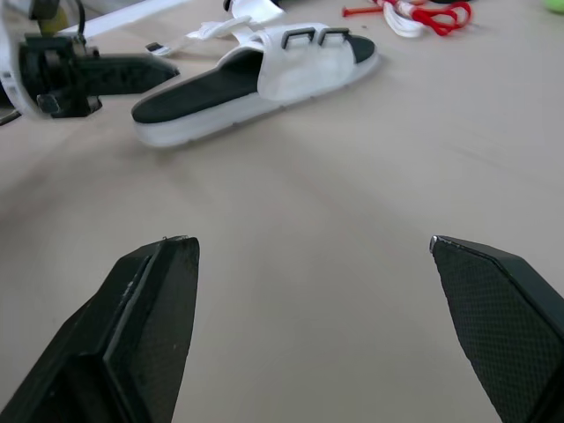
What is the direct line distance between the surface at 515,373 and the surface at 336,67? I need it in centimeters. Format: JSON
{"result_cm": 31.1}
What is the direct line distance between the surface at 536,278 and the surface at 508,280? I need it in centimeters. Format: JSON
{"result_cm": 0.5}
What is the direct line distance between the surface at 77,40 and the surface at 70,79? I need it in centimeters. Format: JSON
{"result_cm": 3.1}
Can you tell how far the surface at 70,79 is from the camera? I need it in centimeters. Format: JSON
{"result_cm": 26.8}
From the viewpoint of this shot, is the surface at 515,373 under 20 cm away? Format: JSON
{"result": true}
